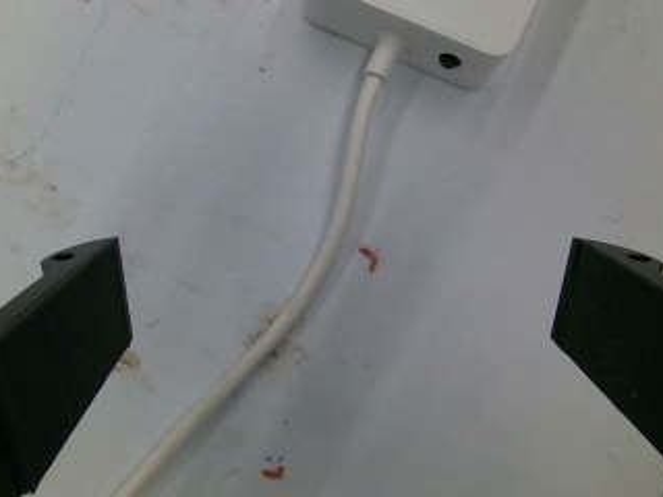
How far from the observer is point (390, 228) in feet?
0.63

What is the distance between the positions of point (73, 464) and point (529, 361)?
19.5 centimetres

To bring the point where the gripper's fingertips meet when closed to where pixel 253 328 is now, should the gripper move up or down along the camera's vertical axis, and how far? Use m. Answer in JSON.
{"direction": "down", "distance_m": 0.026}

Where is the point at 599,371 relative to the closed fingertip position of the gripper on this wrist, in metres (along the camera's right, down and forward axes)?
(0.051, 0.017, -0.022)

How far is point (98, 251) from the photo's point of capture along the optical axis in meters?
0.09

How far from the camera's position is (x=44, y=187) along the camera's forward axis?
0.19m

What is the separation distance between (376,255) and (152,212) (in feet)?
0.32

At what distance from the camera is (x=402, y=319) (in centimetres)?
18.9

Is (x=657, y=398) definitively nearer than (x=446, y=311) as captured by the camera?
Yes

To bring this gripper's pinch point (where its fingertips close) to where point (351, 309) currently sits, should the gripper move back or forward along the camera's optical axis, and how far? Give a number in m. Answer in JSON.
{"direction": "forward", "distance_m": 0.075}

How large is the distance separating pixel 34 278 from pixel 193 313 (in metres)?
0.07

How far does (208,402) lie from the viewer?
0.18m

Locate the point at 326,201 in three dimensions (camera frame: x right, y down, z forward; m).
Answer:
(-0.003, -0.020, 0.191)

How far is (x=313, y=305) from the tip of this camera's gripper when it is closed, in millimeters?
77

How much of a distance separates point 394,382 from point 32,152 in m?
0.19

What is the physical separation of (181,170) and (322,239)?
6.8 centimetres

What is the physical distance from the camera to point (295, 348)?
0.614 ft

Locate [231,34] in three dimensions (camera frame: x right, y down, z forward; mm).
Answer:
(-45, -95, 195)

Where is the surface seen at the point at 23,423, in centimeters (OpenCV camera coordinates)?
(-4.4, 2.5, 6.1)

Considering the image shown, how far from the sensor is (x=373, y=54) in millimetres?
181

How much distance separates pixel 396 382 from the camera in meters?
0.19

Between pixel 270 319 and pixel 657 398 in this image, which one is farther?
pixel 270 319

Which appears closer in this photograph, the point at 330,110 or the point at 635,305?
the point at 635,305

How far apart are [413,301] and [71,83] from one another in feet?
0.58

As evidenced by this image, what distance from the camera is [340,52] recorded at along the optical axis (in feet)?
0.64
